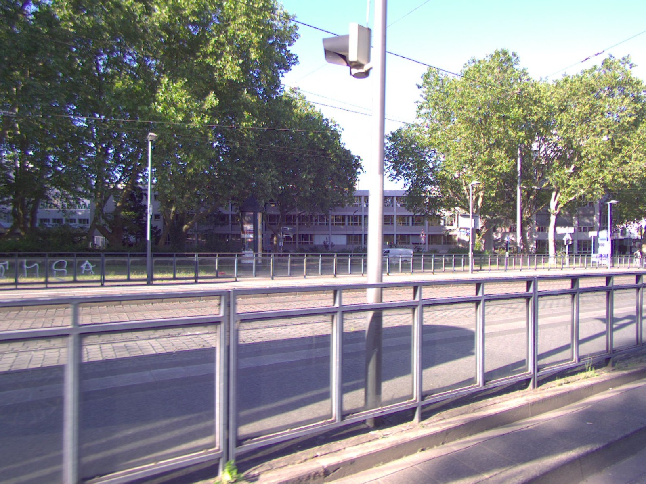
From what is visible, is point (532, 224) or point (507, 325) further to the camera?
point (532, 224)

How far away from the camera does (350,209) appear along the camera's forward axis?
219ft

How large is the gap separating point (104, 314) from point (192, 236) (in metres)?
59.0

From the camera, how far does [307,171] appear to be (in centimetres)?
3219

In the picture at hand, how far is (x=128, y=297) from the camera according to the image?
31.9 feet

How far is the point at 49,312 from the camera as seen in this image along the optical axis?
832cm

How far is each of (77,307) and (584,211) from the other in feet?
255

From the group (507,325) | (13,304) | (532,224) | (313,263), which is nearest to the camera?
(507,325)

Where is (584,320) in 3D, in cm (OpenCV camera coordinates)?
(434, 125, 679)

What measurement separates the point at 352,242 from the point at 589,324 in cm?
6066

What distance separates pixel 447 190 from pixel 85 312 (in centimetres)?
4636

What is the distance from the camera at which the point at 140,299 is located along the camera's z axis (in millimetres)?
9869

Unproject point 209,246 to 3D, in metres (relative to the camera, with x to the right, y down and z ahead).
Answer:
(-9.12, 0.31, 31.60)

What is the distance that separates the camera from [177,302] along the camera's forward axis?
978 cm

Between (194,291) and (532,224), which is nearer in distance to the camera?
(194,291)

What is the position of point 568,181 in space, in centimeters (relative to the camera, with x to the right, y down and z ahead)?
(2393, -569, 3999)

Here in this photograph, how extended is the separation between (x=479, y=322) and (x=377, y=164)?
4356 millimetres

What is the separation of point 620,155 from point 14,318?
4644 centimetres

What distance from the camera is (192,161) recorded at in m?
22.0

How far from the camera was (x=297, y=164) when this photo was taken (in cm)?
2913

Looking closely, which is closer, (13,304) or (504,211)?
(13,304)

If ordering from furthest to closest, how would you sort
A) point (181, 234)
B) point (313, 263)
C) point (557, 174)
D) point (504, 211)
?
point (504, 211), point (557, 174), point (181, 234), point (313, 263)

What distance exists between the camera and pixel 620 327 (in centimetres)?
631
